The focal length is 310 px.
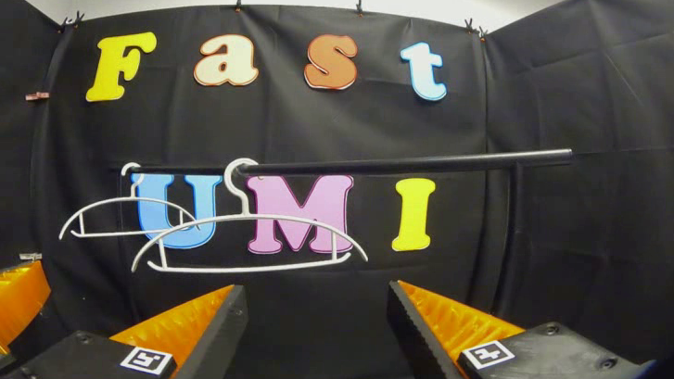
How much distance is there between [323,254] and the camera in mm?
920

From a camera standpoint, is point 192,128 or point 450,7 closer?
point 192,128

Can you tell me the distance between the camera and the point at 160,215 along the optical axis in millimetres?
816

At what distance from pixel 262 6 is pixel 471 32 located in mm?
1034

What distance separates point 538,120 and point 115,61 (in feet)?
5.316

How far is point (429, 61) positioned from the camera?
3.602 ft

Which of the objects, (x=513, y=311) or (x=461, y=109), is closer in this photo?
(x=513, y=311)

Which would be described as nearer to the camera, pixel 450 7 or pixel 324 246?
pixel 324 246

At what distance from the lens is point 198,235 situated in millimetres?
842

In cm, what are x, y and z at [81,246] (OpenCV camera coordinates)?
(-89.3, 27.9, 74.2)

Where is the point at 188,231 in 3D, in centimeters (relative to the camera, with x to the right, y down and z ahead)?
(-45.6, 16.1, 83.4)

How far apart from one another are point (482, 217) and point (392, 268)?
1.406ft

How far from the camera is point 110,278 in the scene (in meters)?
0.789

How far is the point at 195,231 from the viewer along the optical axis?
839mm

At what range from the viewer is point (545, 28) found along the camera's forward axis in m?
0.844

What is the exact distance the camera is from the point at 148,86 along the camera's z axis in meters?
0.807

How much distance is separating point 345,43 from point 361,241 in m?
0.825

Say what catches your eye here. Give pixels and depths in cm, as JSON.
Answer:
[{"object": "black rail", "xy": [402, 163], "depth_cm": 30.3}, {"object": "black upright post", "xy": [505, 246], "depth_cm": 25.4}]
